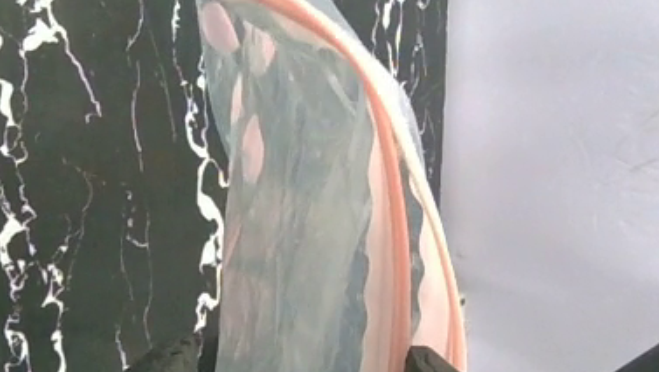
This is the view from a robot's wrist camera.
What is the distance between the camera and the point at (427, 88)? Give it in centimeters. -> 72.5 cm
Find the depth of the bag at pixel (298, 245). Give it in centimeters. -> 15.2 cm
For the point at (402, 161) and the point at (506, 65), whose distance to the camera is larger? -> The point at (506, 65)
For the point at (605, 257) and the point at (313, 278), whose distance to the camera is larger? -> The point at (605, 257)
